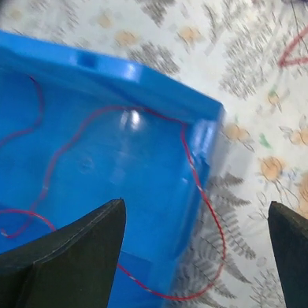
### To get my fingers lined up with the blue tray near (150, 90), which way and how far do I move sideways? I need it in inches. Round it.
Close to 1 inch left.

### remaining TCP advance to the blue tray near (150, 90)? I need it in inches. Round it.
Looks like 2 inches.

